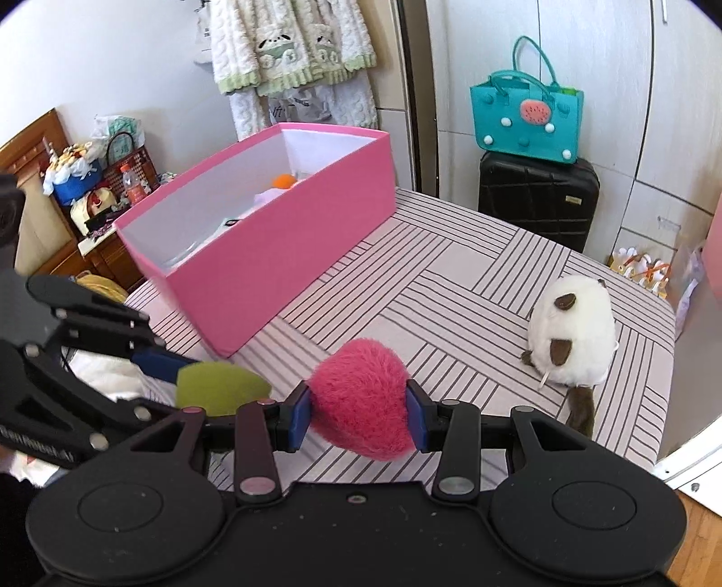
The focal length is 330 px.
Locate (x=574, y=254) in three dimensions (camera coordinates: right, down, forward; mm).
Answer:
(253, -69, 327)

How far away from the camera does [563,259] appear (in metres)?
0.323

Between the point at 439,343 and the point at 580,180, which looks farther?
the point at 580,180

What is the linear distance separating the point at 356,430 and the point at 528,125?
89.4 centimetres

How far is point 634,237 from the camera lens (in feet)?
2.730

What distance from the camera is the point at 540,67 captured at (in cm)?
66.6

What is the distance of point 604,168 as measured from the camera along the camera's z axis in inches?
29.92

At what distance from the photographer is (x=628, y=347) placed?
0.238 meters

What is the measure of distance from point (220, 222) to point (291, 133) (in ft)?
0.548

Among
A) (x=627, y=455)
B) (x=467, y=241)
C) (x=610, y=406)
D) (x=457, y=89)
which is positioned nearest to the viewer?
(x=627, y=455)

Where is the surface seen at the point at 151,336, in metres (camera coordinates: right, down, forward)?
(-0.119, 0.013, 0.170)

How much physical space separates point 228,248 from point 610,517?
0.888ft

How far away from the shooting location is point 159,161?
47.96 inches

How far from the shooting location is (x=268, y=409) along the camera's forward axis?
104 mm

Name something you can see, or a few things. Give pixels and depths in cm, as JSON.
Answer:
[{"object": "cluttered wooden cabinet", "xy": [113, 259], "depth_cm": 94.9}, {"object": "striped bed", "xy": [432, 280], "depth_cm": 32.9}, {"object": "teal bag", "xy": [525, 121], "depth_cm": 68.7}, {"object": "black suitcase", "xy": [536, 198], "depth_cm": 78.1}, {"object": "fluffy pink ball", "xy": [361, 398], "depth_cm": 13.3}]

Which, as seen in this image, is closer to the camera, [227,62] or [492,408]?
[492,408]

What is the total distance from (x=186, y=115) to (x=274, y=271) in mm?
1436

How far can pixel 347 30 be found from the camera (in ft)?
2.751
